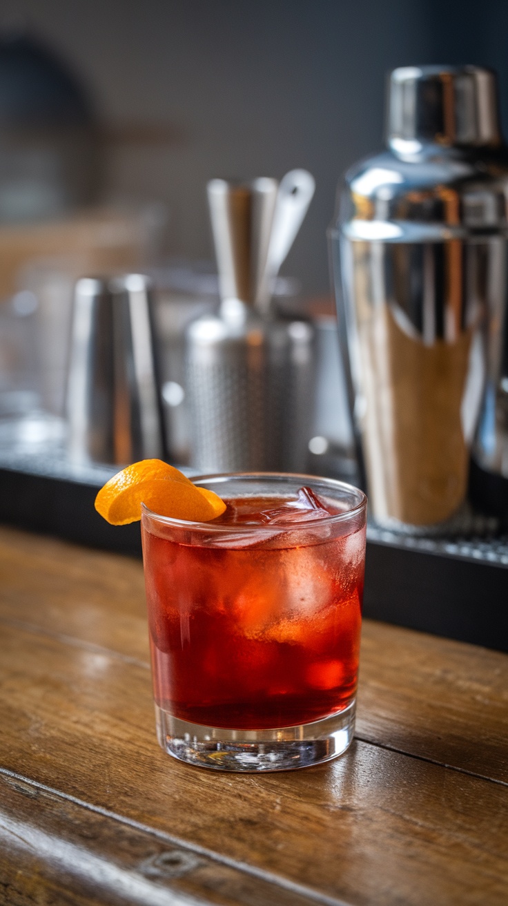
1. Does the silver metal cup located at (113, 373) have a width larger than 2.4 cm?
Yes
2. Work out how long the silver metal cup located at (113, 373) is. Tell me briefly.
It comes to about 9.9 cm.
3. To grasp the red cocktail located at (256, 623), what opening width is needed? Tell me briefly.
Close to 7.7 cm.
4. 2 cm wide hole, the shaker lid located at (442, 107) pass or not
No
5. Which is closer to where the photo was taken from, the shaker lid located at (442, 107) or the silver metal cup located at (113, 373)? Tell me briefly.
Should be the shaker lid.
